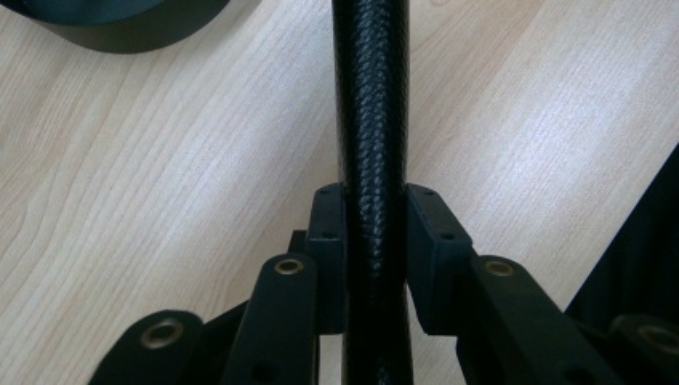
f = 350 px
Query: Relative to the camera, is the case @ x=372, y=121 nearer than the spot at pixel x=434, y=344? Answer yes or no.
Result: yes
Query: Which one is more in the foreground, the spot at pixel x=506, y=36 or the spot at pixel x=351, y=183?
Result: the spot at pixel x=351, y=183
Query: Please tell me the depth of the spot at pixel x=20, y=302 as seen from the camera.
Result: about 0.192 m
